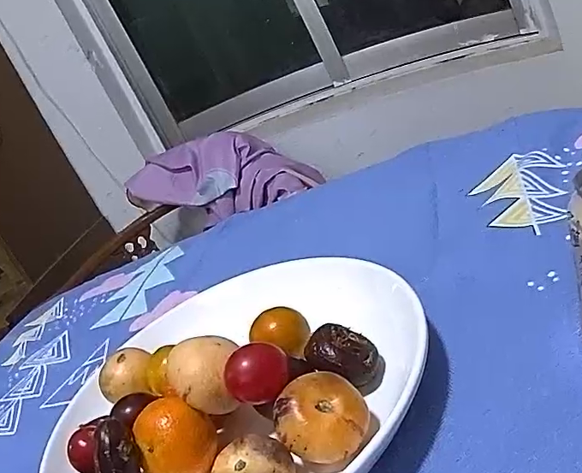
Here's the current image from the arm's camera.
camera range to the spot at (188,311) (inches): 16.1
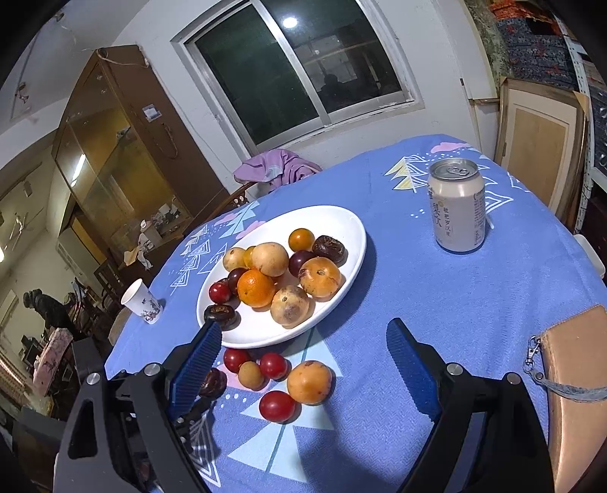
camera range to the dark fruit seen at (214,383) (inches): 8.7
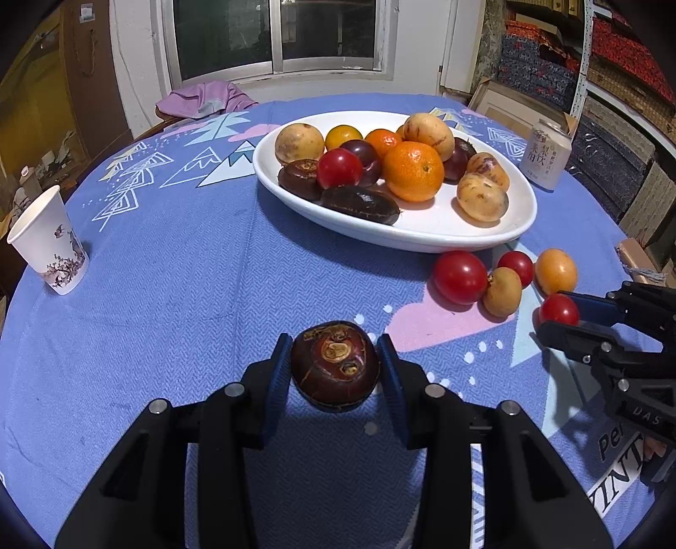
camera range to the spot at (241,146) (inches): 11.2
